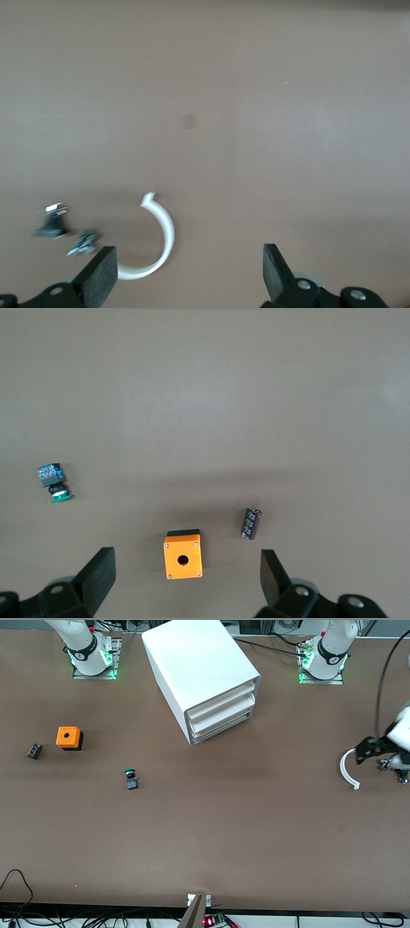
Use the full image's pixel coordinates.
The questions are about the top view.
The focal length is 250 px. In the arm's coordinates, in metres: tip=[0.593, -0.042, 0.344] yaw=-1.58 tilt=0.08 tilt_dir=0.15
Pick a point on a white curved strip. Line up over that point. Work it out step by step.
White curved strip: pixel (169, 235)
Where the gripper would land: (204, 184)
Error right in the picture ~ -0.073 m
Error up in the picture ~ -0.102 m
Picture right, in the arm's axes = (cos(yaw), sin(yaw)) = (cos(-1.58), sin(-1.58)) = (-0.009, -1.000)
Picture up, in the arm's axes = (-sin(yaw), cos(yaw)) = (1.000, -0.009)
Move = error right * picture right + error up * picture up = -0.073 * (-0.009, -1.000) + (-0.102) * (1.000, -0.009) = (-0.101, 0.074) m
Target = tip + move = (0.593, -0.042) + (-0.101, 0.074) = (0.492, 0.032) m
Distance to move = sqrt((-0.101)**2 + 0.074**2) = 0.125 m
Lined up to begin with (within 0.02 m)? 0.125 >= 0.02, so no
